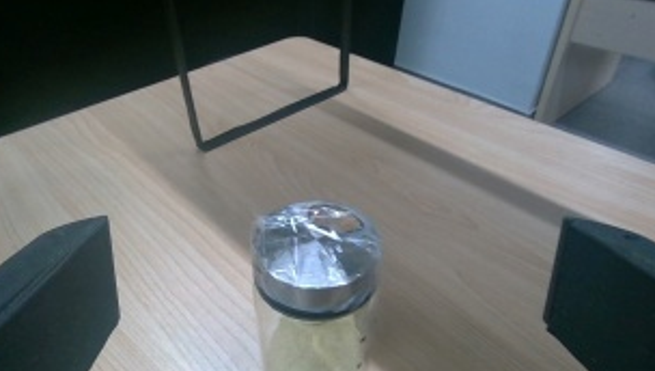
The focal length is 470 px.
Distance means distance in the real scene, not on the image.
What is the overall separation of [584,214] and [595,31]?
1.250 meters

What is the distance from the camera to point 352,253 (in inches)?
8.81

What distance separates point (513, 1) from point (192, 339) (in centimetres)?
155.0

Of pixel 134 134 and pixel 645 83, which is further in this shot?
pixel 645 83

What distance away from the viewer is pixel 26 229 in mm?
421

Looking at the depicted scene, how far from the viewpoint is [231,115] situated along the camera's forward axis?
617 millimetres

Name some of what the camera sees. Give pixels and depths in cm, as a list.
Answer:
- yellow spice jar (315, 307): 21.9 cm

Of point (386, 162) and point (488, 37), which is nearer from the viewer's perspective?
point (386, 162)

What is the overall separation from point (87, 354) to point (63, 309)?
0.041 ft

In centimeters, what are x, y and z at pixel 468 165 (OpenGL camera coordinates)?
(14.8, 2.1, -51.3)

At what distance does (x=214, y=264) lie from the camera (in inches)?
15.36

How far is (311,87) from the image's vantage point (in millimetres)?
688

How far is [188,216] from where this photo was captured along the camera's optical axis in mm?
442

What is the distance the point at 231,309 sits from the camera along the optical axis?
35.0cm

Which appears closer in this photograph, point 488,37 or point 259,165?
point 259,165

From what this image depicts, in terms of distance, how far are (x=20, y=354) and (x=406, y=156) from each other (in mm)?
487

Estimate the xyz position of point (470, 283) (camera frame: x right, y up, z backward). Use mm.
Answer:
(111, -77, -374)

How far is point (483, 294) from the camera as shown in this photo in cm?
36.4
